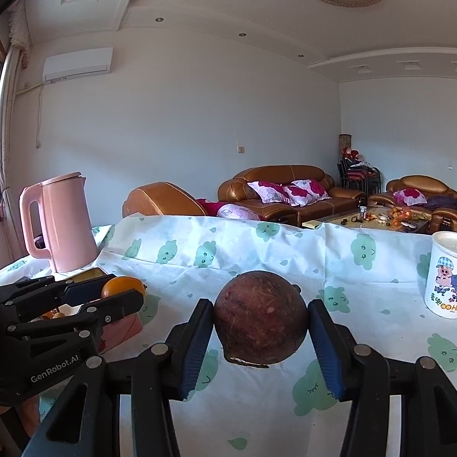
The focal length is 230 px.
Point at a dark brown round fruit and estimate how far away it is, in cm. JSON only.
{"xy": [260, 323], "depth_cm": 9.7}
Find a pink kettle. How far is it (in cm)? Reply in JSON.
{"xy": [63, 223], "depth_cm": 37.3}
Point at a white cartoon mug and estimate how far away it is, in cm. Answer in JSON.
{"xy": [454, 275], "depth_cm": 20.5}
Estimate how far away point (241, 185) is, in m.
2.689
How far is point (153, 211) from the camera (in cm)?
131.9
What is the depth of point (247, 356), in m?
0.099
